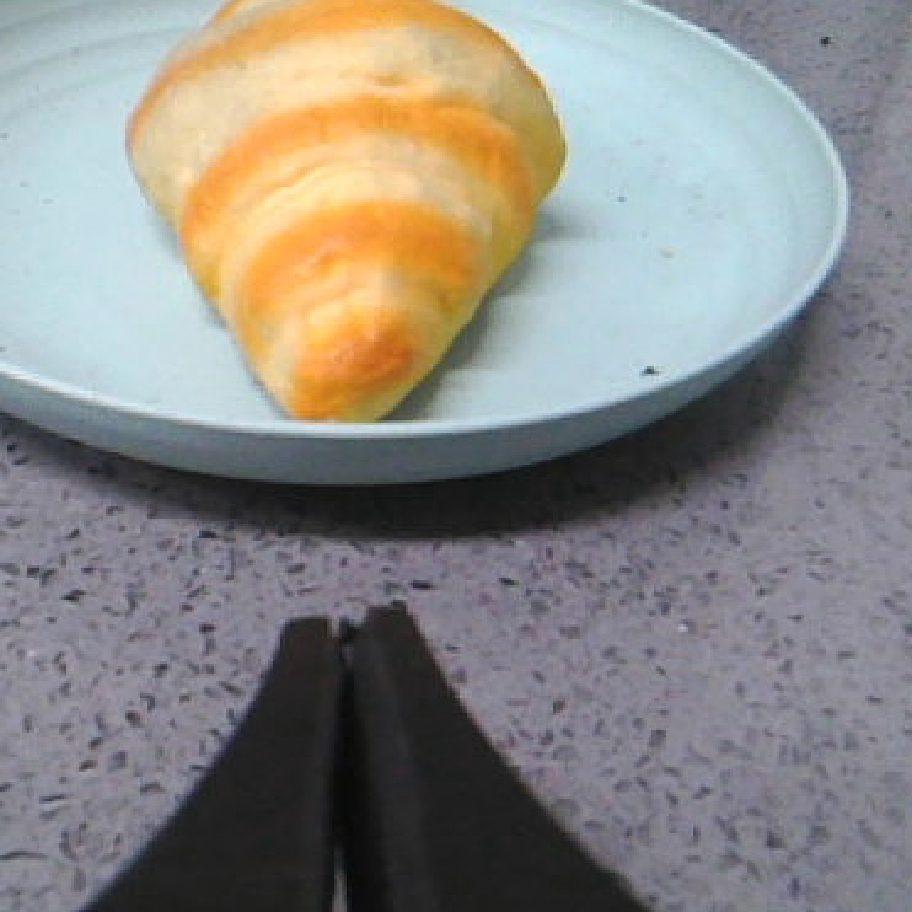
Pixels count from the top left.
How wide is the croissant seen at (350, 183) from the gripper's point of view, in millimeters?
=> Somewhere near 74 millimeters.
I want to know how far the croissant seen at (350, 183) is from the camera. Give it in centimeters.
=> 20.2 centimeters or so.
